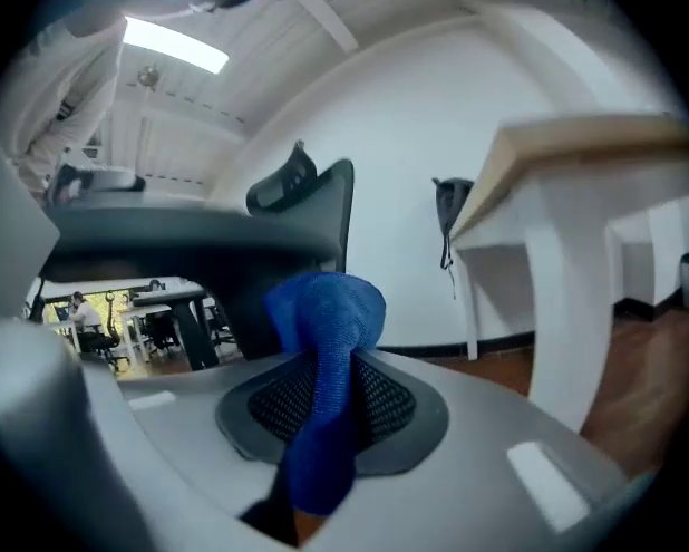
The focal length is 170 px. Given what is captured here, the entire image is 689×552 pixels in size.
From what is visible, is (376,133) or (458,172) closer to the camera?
(458,172)

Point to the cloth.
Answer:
(324, 354)

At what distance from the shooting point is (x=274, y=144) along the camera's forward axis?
1330mm

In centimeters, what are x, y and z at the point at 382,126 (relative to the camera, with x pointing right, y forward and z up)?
(25.4, 84.8, 95.9)

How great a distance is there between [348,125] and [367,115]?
0.510 ft

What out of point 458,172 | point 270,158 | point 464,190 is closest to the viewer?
point 464,190

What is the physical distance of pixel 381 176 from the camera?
3.007 feet

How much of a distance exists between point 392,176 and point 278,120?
143.5 centimetres

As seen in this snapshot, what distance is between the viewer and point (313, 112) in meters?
1.076

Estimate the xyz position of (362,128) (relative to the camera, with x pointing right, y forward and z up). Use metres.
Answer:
(0.131, 0.917, 1.002)

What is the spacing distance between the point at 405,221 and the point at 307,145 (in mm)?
1044

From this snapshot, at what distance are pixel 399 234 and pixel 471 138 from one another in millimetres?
692

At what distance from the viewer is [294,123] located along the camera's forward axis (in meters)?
1.182

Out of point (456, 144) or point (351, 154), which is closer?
point (456, 144)

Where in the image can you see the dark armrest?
(195, 238)

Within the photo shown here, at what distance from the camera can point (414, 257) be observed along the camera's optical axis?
908 mm

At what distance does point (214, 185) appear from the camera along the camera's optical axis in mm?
2038

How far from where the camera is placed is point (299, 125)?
1162mm

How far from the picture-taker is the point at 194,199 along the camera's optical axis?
2013 mm
